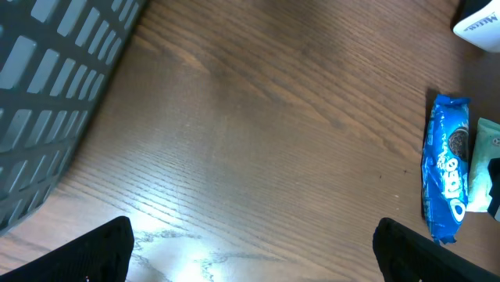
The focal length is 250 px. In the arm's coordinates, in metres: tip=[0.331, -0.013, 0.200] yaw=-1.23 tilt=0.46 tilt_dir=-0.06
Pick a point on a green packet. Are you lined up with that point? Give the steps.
Green packet: at (487, 147)
Going straight down, the gripper lands at: (217, 164)
Offset right in the picture ≈ 0.362 m
Offset up in the picture ≈ 0.020 m
Picture right, in the arm's axes = (cos(yaw), sin(yaw)) = (cos(-1.23), sin(-1.23)) = (0.334, -0.942)
Picture up, in the arm's axes = (-sin(yaw), cos(yaw)) = (0.942, 0.334)
Move = offset right · picture right + offset up · picture up = 0.362 · (0.334, -0.942) + 0.020 · (0.942, 0.334) = (0.140, -0.334) m
Goal = tip + move = (0.331, -0.013) + (0.140, -0.334) = (0.471, -0.347) m
Distance to move = √(0.140² + (-0.334)²) = 0.362 m
Lined up (within 0.02 m)? 0.362 ≥ 0.02, so no
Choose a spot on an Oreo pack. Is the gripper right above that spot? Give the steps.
Oreo pack: at (445, 153)
Going straight down, the gripper lands at: (217, 164)
Offset right in the picture ≈ 0.299 m
Offset up in the picture ≈ 0.012 m
Picture right, in the arm's axes = (cos(yaw), sin(yaw)) = (cos(-1.23), sin(-1.23)) = (0.334, -0.942)
Picture up, in the arm's axes = (-sin(yaw), cos(yaw)) = (0.942, 0.334)
Move = offset right · picture right + offset up · picture up = 0.299 · (0.334, -0.942) + 0.012 · (0.942, 0.334) = (0.111, -0.278) m
Goal = tip + move = (0.331, -0.013) + (0.111, -0.278) = (0.442, -0.291) m
Distance to move = √(0.111² + (-0.278)²) = 0.299 m
Lined up (within 0.02 m)? 0.299 ≥ 0.02, so no
